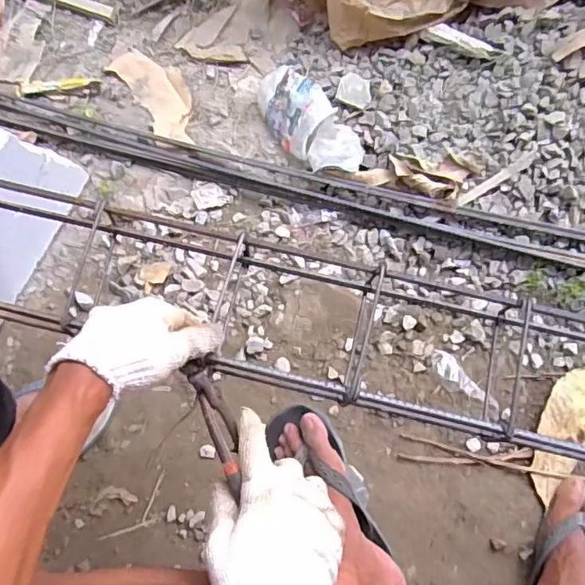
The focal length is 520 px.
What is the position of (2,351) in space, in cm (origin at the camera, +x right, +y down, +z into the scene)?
(-42.2, 8.5, 75.6)

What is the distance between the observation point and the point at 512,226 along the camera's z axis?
788 millimetres

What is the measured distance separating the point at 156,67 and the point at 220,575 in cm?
82.2

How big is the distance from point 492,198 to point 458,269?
0.386ft

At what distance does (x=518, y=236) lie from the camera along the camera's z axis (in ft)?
2.585

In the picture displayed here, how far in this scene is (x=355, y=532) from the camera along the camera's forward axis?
0.605 metres

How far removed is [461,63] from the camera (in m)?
0.819

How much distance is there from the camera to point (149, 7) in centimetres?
95.3

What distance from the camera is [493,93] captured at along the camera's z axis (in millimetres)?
788

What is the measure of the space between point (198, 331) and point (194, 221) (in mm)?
380

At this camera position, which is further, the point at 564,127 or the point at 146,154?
the point at 146,154

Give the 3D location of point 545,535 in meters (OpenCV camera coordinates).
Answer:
(0.323, 0.311, 0.662)

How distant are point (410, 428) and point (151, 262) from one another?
455mm

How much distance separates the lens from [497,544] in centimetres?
67.6

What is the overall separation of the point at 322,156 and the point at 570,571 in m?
0.639

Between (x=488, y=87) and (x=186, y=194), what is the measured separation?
1.628ft

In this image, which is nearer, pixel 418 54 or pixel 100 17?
pixel 418 54

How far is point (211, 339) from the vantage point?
482 millimetres

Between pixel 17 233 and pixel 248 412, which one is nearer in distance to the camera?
pixel 248 412

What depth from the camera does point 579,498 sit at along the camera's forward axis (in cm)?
66.9

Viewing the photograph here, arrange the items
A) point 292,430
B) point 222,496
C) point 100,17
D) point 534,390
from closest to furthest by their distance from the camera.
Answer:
point 222,496 < point 292,430 < point 534,390 < point 100,17

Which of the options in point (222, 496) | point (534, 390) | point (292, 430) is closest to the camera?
point (222, 496)

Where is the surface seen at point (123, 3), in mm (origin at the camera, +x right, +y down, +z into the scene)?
(-310, -528, 949)
